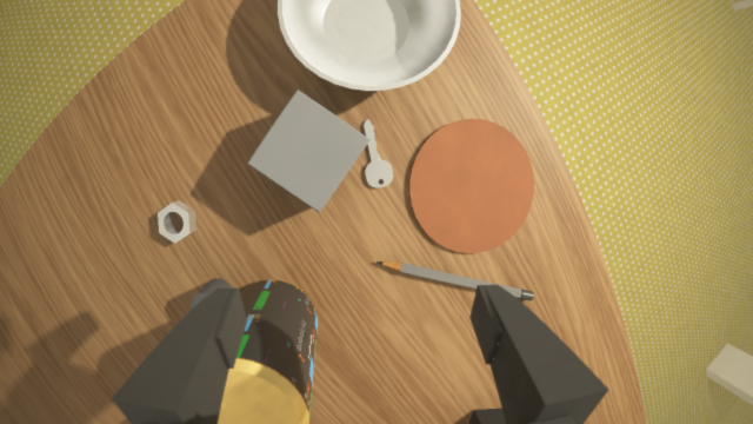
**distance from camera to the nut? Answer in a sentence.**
Relative to the camera, the nut sits at a depth of 24.1cm.

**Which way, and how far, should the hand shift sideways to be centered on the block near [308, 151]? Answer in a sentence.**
Lining my fingers up with the block near [308, 151] takes a sideways move of 2.7cm left.

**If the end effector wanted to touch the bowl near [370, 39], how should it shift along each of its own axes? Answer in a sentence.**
Expressed in the hand's own frame, the displacement to the bowl is 1.1cm right, 7.7cm up and 18.1cm forward.

